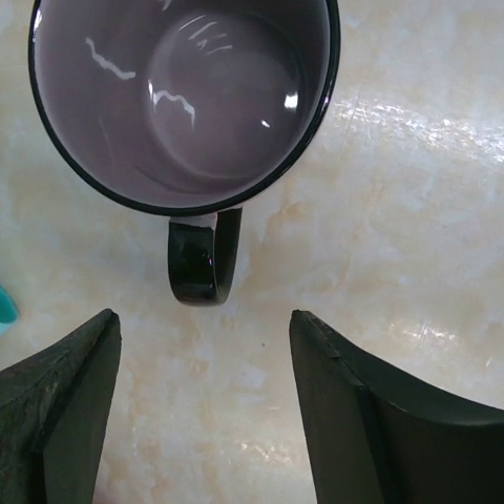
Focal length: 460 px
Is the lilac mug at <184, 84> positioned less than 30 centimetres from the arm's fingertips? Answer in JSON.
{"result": true}
